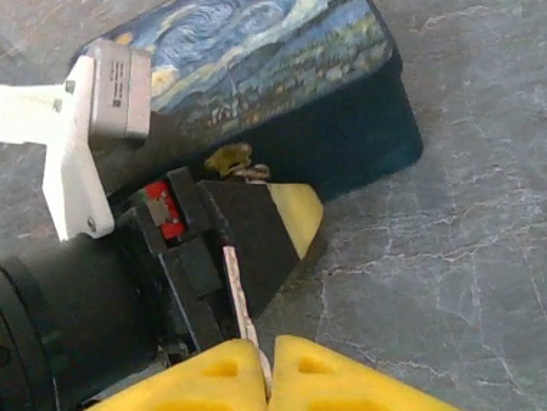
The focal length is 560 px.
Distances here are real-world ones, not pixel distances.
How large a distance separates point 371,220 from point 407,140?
0.044m

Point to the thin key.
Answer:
(243, 302)

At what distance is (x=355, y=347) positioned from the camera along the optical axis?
25.6 cm

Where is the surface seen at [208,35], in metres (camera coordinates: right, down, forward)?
(-0.034, -0.089, 0.288)

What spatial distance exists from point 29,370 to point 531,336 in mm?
184

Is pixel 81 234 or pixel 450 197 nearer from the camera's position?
pixel 81 234

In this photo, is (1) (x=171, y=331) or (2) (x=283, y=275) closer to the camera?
(1) (x=171, y=331)

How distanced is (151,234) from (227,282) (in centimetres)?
3.4

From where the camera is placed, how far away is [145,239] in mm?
190

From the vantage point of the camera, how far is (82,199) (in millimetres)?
199

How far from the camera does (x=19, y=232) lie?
406 millimetres

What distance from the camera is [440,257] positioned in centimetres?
25.9

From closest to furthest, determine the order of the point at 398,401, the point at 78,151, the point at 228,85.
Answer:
1. the point at 398,401
2. the point at 78,151
3. the point at 228,85

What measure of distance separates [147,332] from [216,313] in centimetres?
2.8

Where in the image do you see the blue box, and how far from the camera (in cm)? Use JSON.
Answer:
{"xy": [251, 61], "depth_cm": 26.2}

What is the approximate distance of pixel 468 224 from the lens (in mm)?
260

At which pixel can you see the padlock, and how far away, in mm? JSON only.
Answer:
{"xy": [233, 161], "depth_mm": 254}

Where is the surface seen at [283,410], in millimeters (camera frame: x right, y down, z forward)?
(1, 25, 70)

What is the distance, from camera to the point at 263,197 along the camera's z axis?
0.240m

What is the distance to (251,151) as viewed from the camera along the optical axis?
25.2cm
